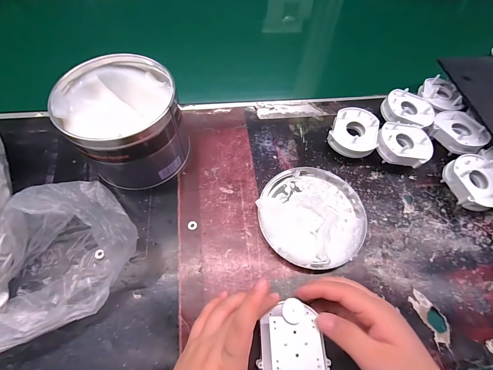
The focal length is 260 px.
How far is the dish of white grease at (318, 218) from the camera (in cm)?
31.9
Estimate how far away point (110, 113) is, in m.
0.265
